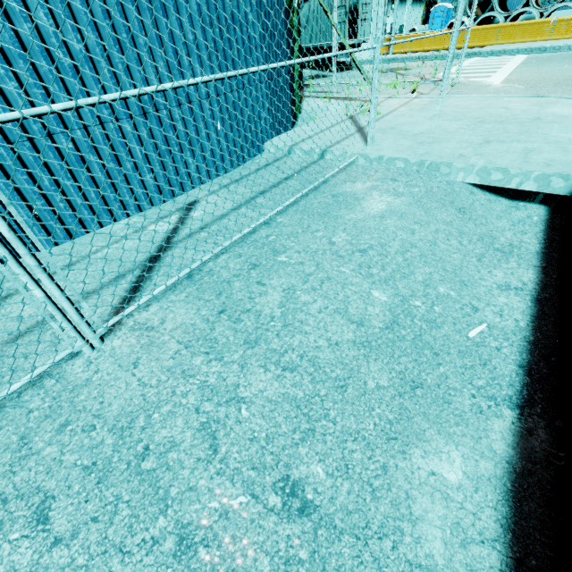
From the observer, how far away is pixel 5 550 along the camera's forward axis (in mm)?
1310

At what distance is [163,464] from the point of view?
5.00ft

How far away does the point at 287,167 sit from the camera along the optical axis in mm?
4965

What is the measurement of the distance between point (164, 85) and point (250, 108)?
3664mm

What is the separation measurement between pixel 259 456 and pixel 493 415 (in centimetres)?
153

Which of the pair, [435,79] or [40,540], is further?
[435,79]

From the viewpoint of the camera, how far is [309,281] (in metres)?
2.56

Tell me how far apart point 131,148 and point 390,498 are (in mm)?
4414

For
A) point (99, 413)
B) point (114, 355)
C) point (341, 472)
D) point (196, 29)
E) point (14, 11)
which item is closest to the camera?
point (341, 472)

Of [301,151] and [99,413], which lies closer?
[99,413]

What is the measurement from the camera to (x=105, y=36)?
308cm

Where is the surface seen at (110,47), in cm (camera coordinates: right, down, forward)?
(-194, -263, 315)

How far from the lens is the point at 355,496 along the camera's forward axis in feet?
4.95

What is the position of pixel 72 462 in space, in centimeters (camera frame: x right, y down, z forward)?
(-117, 97, 157)

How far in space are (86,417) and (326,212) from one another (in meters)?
3.04

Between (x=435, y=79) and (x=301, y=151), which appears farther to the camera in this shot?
(x=435, y=79)

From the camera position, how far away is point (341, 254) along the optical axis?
2.84m

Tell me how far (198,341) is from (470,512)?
1.90 metres

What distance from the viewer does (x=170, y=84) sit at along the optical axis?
6.61ft

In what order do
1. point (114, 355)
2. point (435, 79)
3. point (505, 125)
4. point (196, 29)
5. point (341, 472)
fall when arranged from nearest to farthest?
point (341, 472), point (114, 355), point (196, 29), point (505, 125), point (435, 79)

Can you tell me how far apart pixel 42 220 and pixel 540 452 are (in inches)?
195

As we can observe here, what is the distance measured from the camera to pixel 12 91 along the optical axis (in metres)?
2.78

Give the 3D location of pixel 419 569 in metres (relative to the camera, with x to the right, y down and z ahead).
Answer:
(0.61, 1.30, 1.31)
